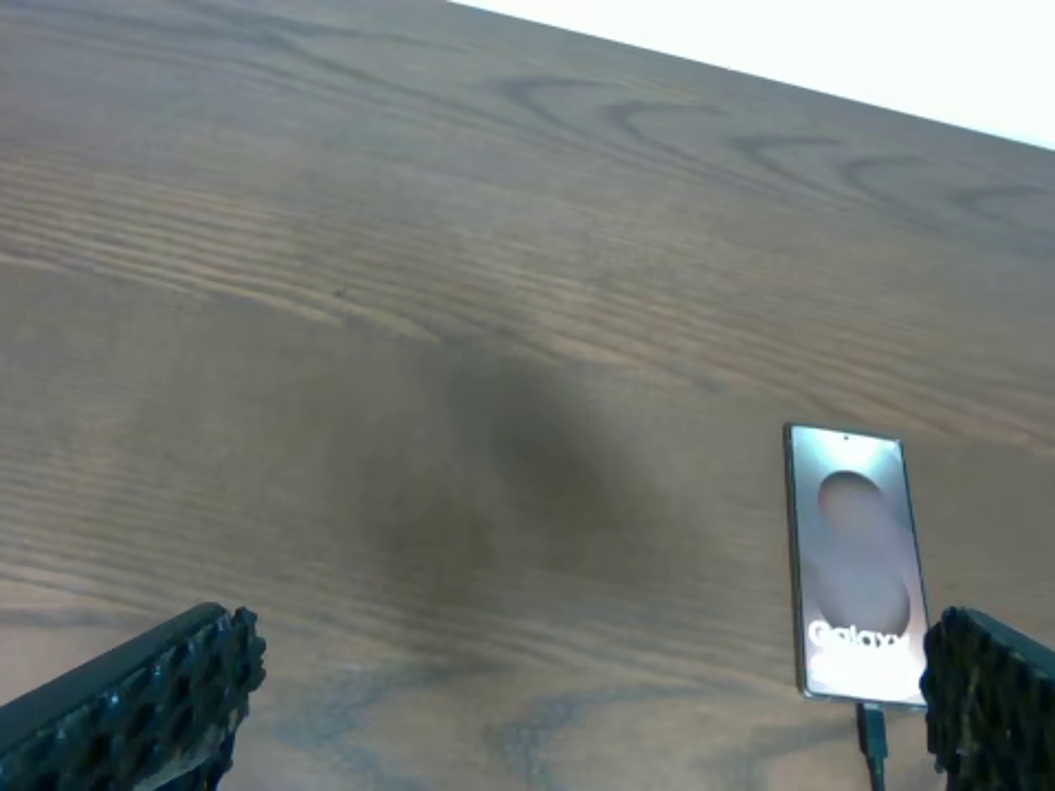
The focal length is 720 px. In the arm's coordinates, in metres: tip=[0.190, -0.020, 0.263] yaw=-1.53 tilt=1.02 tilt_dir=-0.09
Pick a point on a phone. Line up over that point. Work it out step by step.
Phone: at (858, 581)
Going straight down, the gripper lands at: (463, 777)
Error right in the picture ≈ 0.210 m
Error up in the picture ≈ 0.103 m
Picture right, in the arm's axes = (cos(yaw), sin(yaw)) = (cos(-1.53), sin(-1.53)) = (0.041, -0.999)
Picture up, in the arm's axes = (-sin(yaw), cos(yaw)) = (0.999, 0.041)
Move = error right · picture right + error up · picture up = 0.210 · (0.041, -0.999) + 0.103 · (0.999, 0.041) = (0.112, -0.206) m
Target = tip + move = (0.190, -0.020) + (0.112, -0.206) = (0.302, -0.226) m
Distance to move = √(0.112² + (-0.206)²) = 0.234 m
Lined up already (within 0.02 m)? 0.234 ≥ 0.02, so no
